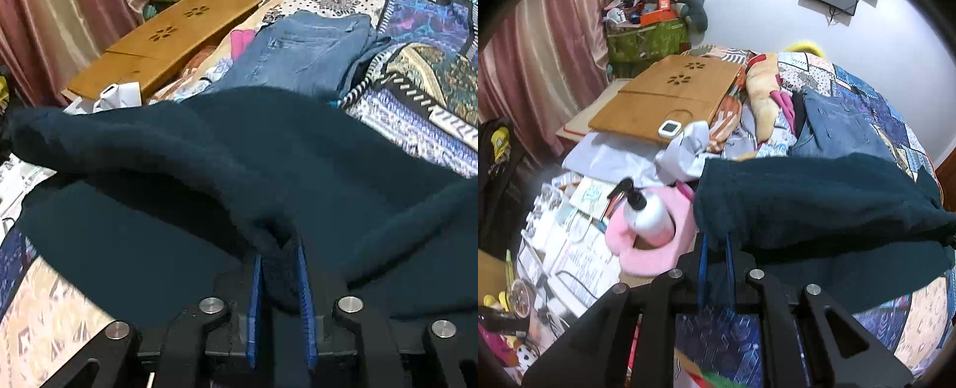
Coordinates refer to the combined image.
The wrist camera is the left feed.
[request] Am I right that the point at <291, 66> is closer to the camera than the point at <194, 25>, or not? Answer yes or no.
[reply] yes
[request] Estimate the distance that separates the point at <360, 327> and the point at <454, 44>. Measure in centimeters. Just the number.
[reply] 53.1
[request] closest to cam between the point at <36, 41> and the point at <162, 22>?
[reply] point at <162, 22>
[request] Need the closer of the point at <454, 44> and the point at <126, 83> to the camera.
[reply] point at <454, 44>
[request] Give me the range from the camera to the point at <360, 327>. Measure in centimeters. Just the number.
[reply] 6.8
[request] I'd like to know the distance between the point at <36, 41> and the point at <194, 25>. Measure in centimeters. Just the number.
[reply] 104.3
